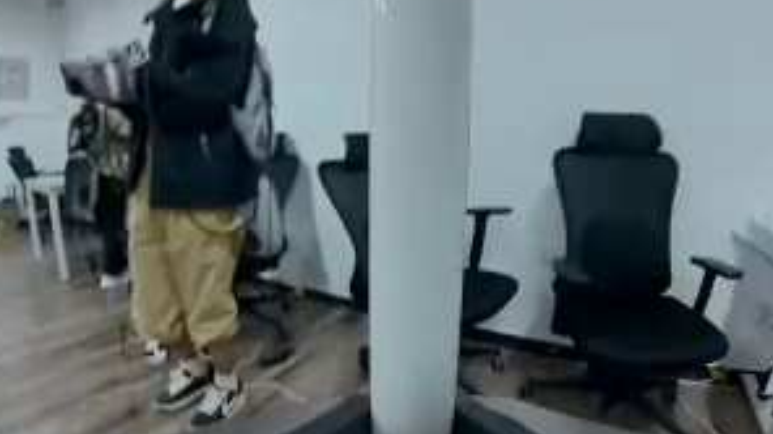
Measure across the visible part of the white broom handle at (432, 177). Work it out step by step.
Actual size ≈ 1.8 cm
Edge pixels: (372, 177), (466, 177)
Size in pixels = 466 − 372 = 94 px
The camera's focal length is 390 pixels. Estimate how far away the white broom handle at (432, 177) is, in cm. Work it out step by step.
Distance from the camera = focal length × actual size ÷ size in pixels = 390 × 1.8 ÷ 94 = 7.5 cm
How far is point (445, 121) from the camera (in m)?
0.072
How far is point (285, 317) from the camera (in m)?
2.203
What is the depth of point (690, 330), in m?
1.098
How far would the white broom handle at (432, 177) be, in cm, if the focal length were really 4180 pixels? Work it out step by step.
Distance from the camera = focal length × actual size ÷ size in pixels = 4180 × 1.8 ÷ 94 = 80.0 cm
